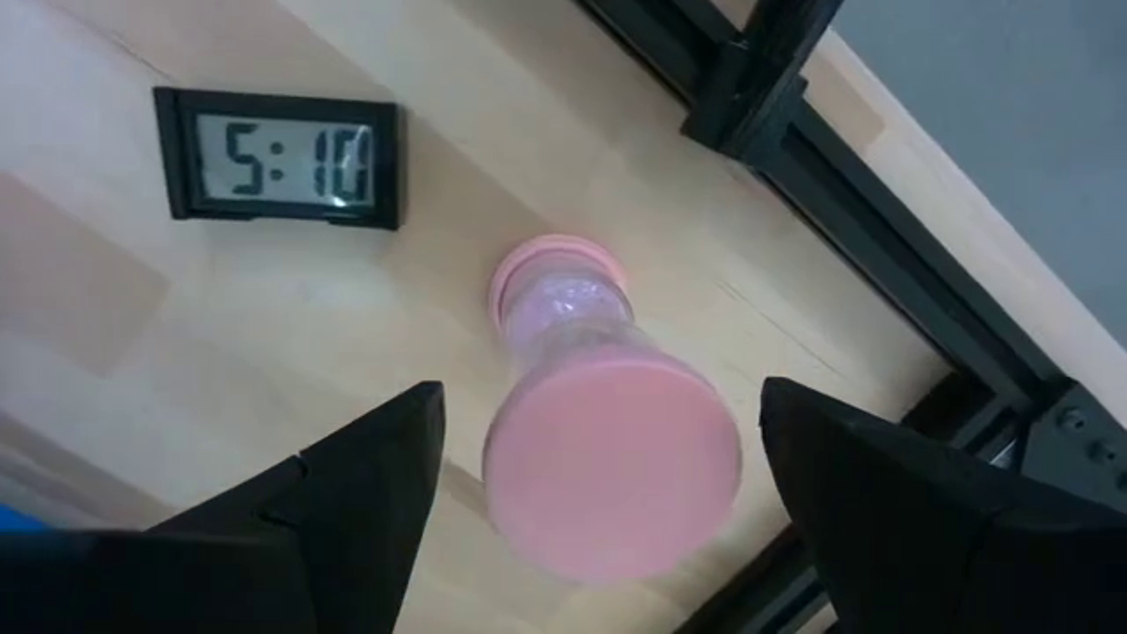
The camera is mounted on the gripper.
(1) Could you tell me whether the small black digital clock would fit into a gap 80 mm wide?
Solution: yes
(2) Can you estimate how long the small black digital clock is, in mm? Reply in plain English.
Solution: Somewhere around 64 mm.
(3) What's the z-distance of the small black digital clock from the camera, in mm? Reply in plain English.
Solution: It's about 158 mm away.
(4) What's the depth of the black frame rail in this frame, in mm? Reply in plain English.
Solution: Around 175 mm.
